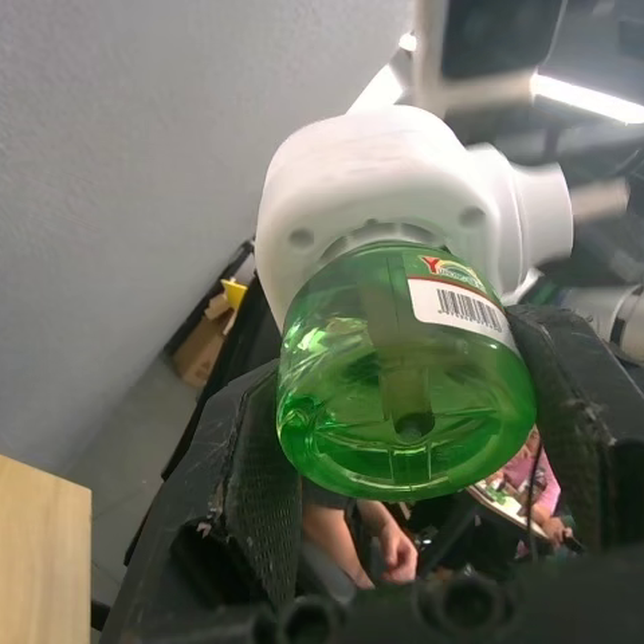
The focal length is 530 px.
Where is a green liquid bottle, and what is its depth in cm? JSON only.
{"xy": [408, 399], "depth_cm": 8.2}
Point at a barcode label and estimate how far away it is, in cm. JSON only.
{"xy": [442, 302], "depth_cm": 8.0}
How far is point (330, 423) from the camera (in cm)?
8.3
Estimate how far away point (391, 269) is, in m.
0.088
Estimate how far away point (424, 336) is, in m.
0.075
